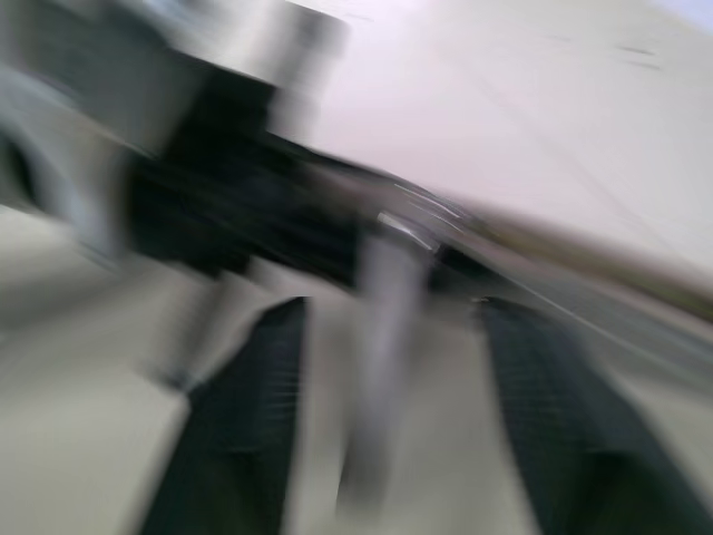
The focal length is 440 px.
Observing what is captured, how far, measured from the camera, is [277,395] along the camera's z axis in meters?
0.072

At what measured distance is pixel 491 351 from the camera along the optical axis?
0.275ft

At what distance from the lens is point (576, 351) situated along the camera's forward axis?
0.247 ft
